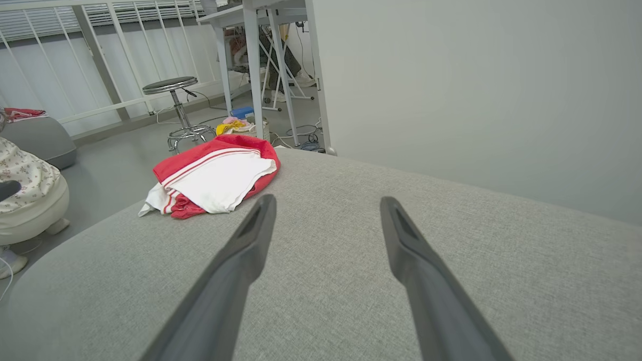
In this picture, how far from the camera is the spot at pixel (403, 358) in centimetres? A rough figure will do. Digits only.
17
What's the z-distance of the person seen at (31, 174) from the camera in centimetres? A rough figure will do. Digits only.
72
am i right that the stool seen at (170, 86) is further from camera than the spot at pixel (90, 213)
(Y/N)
Y
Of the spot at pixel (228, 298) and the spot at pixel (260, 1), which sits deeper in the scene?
spot at pixel (260, 1)
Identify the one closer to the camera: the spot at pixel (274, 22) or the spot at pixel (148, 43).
spot at pixel (274, 22)
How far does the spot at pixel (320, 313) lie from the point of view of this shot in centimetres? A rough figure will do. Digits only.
21
